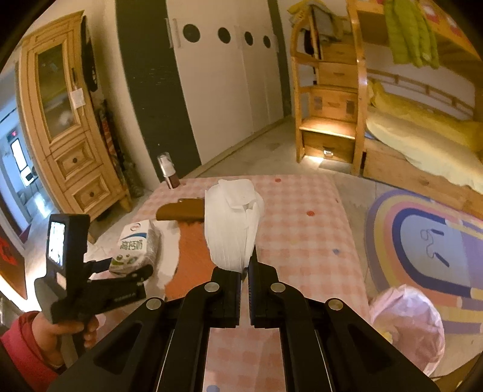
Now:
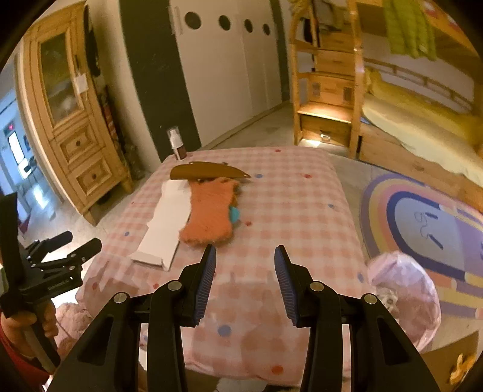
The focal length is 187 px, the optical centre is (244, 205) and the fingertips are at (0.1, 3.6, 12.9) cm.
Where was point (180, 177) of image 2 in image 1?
[167, 218]
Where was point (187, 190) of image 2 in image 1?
[175, 231]
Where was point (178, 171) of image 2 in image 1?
[165, 211]
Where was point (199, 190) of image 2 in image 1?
[188, 233]
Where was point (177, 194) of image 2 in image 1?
[166, 234]
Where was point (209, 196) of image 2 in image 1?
[199, 241]
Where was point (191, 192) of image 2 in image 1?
[179, 234]
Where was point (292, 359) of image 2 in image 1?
out of view
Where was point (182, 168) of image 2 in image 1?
[170, 208]
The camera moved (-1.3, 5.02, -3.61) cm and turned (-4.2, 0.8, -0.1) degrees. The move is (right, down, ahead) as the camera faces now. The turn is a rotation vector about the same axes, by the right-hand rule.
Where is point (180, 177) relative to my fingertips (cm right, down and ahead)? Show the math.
Same point in image 1: (167, 218)
Lens distortion: too large to triangulate
Depth ≈ 31.8 cm
Right of the camera ≈ -11.5 cm
Down from the camera ≈ -5.0 cm
Offset = (right, down, depth) - fingertips = (-11.5, -5.0, 31.8) - (0.1, 3.6, 12.9) = (-11.6, -8.6, 18.9) cm
Would closing now pinch that exact spot? no
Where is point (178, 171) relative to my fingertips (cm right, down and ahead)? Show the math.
Same point in image 1: (165, 211)
Lens distortion: too large to triangulate
Depth ≈ 31.4 cm
Right of the camera ≈ -11.6 cm
Down from the camera ≈ -6.0 cm
Offset = (right, down, depth) - fingertips = (-11.6, -6.0, 31.4) - (0.1, 3.6, 12.9) = (-11.7, -9.6, 18.5) cm
Would closing now pinch that exact spot? no
